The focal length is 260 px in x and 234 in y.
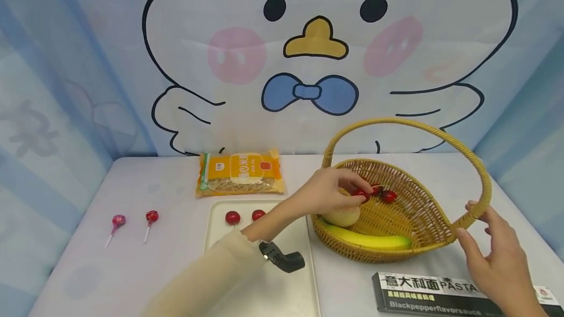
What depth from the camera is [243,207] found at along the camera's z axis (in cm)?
58.8

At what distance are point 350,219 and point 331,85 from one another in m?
0.318

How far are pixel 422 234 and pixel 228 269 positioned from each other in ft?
1.399

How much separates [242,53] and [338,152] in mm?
419

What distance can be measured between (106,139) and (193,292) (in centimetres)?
54.1

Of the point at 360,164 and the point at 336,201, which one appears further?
the point at 360,164

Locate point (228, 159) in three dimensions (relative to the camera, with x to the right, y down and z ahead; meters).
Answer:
(-0.139, 0.003, 0.665)

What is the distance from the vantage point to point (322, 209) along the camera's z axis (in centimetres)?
42.0

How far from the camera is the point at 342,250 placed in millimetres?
499

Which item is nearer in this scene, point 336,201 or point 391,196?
point 336,201

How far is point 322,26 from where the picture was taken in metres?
0.512

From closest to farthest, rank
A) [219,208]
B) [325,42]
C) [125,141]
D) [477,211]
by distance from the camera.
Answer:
[477,211] < [325,42] < [219,208] < [125,141]

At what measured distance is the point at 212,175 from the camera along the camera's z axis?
633mm

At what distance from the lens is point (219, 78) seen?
1.754 feet

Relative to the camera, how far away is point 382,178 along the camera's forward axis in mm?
636

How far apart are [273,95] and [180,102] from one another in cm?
22.6

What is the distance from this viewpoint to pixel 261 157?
0.686 m

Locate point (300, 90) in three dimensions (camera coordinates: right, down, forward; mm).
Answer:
(42, -170, 609)

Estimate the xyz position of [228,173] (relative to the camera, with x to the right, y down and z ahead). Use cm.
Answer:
(-13.2, 4.2, 63.1)

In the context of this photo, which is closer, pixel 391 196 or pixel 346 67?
pixel 346 67

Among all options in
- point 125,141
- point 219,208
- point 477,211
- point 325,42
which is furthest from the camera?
point 125,141

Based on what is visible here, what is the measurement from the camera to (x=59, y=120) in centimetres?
48.8

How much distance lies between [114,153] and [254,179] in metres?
0.421
